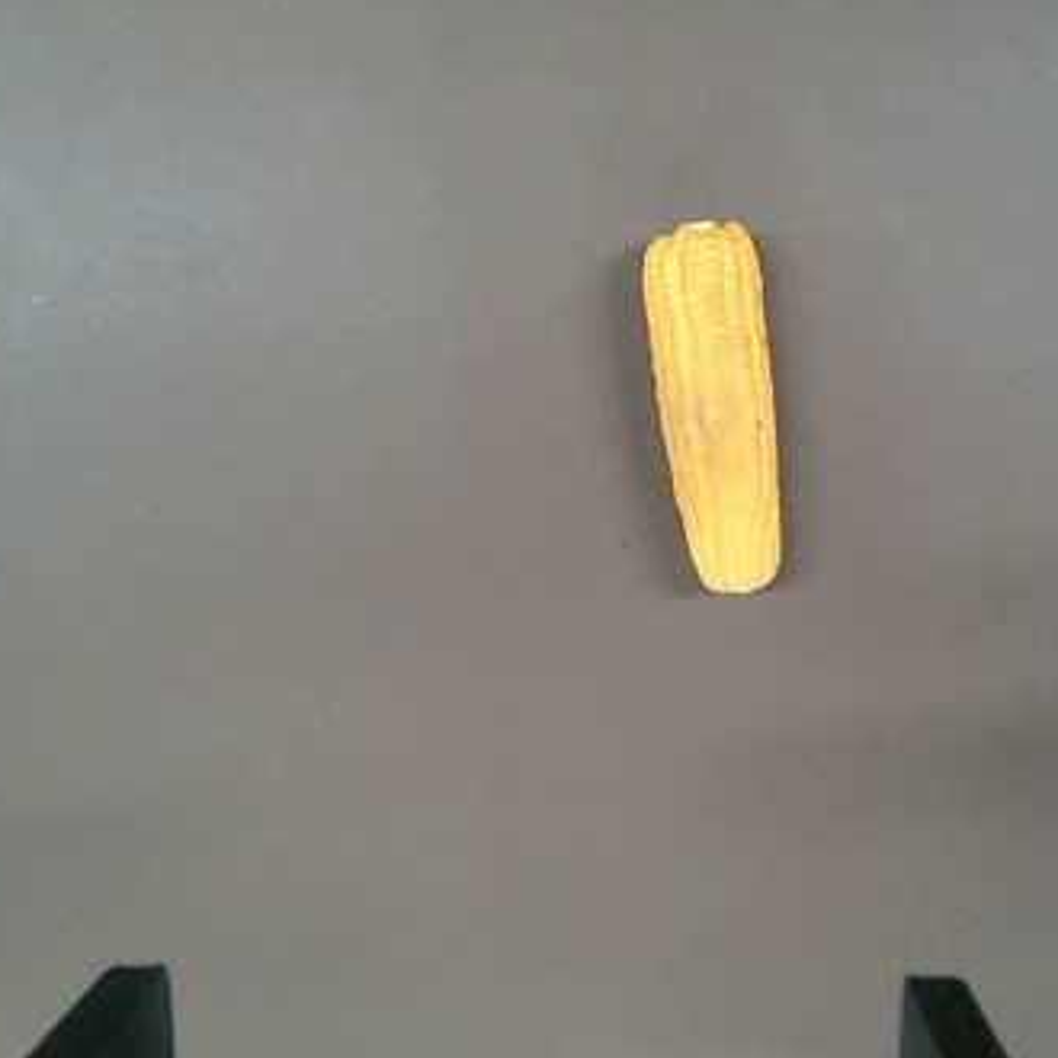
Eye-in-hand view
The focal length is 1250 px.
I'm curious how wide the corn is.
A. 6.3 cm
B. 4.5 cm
B. 4.5 cm
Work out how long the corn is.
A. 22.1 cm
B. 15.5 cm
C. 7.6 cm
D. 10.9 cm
B. 15.5 cm
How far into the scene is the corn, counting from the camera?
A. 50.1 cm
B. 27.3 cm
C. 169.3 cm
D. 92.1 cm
A. 50.1 cm
